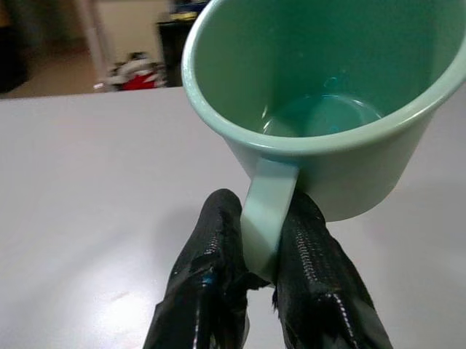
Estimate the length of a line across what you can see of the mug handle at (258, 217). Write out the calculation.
Actual size ~ 1.1 cm
Opposite edges: (242, 214), (283, 223)
Size in the image = sqrt((283 - 242)**2 + (223 - 214)**2) = 42 px
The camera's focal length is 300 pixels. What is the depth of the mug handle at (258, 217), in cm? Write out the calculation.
Depth = focal length * actual size / size in the image = 300 * 1.1 / 42 = 7.9 cm
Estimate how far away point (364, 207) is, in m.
0.125
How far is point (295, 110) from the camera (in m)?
0.169
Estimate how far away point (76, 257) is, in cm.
25.9
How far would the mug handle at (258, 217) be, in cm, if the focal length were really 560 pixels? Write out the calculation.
Depth = focal length * actual size / size in the image = 560 * 1.1 / 42 = 14.7 cm
